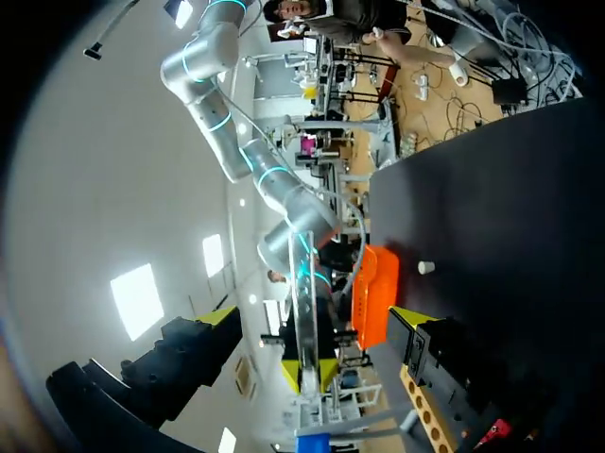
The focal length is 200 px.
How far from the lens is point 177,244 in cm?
212.6

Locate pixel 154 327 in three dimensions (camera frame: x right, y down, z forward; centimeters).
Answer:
(-166.9, 96.8, 146.3)

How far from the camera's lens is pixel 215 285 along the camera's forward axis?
3051 mm

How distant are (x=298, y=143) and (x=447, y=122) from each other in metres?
4.672

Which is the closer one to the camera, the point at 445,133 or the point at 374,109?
the point at 445,133

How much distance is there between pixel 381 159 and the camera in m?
2.136

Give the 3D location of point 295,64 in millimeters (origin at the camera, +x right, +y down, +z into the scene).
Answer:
(-401, -4019, 3388)

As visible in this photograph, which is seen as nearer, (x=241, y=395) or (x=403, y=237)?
(x=403, y=237)

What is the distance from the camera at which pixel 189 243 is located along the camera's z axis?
95.53 inches

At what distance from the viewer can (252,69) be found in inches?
176.72

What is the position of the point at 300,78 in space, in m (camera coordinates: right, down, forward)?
(-0.334, -4.224, 4.139)

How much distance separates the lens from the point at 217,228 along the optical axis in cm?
336.6

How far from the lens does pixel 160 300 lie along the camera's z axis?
1664 mm

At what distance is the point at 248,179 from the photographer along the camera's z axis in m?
4.842

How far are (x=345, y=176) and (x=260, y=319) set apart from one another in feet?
15.562

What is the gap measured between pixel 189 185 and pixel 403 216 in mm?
2874

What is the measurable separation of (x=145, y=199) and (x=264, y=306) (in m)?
4.837

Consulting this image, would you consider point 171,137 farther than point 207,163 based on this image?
No

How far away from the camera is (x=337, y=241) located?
181.7cm

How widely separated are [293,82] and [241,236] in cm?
463.2

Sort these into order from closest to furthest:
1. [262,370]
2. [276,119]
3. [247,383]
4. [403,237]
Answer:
[403,237] → [247,383] → [262,370] → [276,119]

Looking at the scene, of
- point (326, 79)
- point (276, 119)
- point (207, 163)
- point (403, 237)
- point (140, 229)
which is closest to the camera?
point (403, 237)

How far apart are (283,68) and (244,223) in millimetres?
4780
